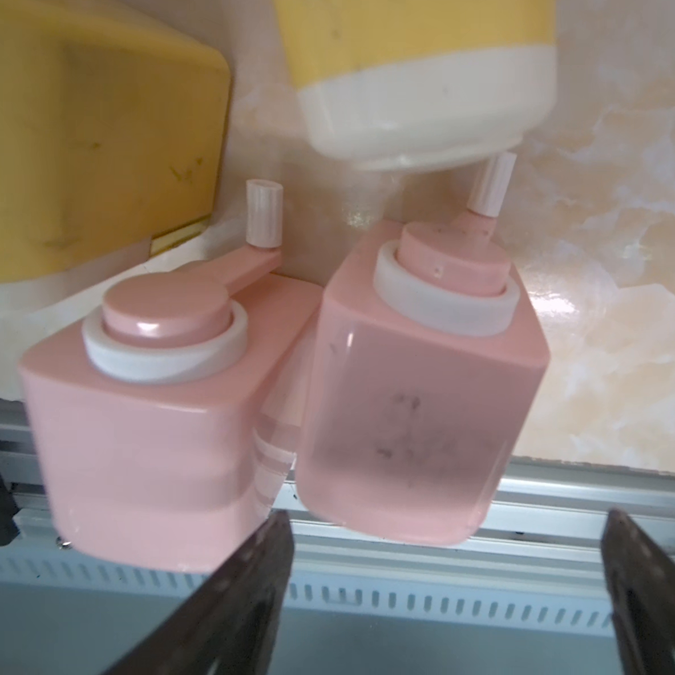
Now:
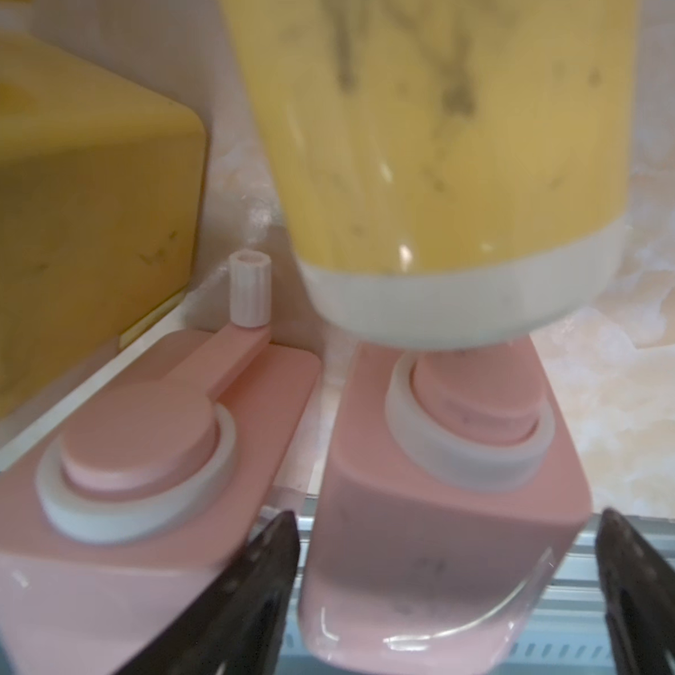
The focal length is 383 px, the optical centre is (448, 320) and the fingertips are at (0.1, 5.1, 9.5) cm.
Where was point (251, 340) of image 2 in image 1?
[264, 258]
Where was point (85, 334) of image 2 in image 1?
[125, 223]
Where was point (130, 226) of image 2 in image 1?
[165, 138]
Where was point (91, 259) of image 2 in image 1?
[133, 154]
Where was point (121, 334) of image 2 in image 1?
[153, 238]
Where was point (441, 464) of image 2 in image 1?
[419, 308]
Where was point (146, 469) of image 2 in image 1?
[175, 322]
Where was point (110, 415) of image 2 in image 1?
[144, 286]
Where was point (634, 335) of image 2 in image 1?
[616, 274]
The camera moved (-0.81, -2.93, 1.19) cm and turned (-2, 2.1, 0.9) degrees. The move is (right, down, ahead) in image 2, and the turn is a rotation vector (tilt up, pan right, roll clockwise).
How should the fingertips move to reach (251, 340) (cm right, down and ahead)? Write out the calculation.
Match in image 1: (264, 258)
Lens distortion: small
Without the rotation = (264, 258) rotated by (2, -2.1, -0.9) degrees = (244, 246)
Disparity in y = 246 − 340 = -94 px
Pixels from centre = 246 − 320 = -74 px
Depth = (focal length × move down − pixels from centre × move ahead) / disparity = (383 × (-2.93) − (-74) × 1.19) / (-94) = (-1122.19 − (-88.06)) / (-94) = -1034.13 / (-94) = 11.0 cm
Right of the camera = (x − centre x) × depth / focal length = (251 − 448) × 11.0 / 383 = -5.7 cm
Down from the camera = (y − centre y) × depth / focal length = (340 − 320) × 11.0 / 383 = 0.6 cm
From the fingertips = (right, down, depth) − fingertips = (-5.7, 0.6, 11.0) − (0.1, 5.1, 9.5) = (-5.8, -4.5, 1.5) cm
If I closed now, would that point be between the fingertips? no
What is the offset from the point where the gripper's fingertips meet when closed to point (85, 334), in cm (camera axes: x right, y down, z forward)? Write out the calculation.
Match in image 1: (125, 223)
Lens distortion: small
Without the rotation = (125, 223) rotated by (2, -2.1, -0.9) degrees = (95, 211)
Disparity in y = 211 − 334 = -123 px
Pixels from centre = 211 − 320 = -109 px
Depth = (focal length × move down − pixels from centre × move ahead) / disparity = (383 × (-2.93) − (-109) × 1.19) / (-123) = (-1122.19 − (-129.71)) / (-123) = -992.48 / (-123) = 8.1 cm
Right of the camera = (x − centre x) × depth / focal length = (85 − 448) × 8.1 / 383 = -7.7 cm
Down from the camera = (y − centre y) × depth / focal length = (334 − 320) × 8.1 / 383 = 0.3 cm
From the fingertips = (right, down, depth) − fingertips = (-7.7, 0.3, 8.1) − (0.1, 5.1, 9.5) = (-7.8, -4.8, -1.4) cm
If I closed now, would that point be between the fingertips? no
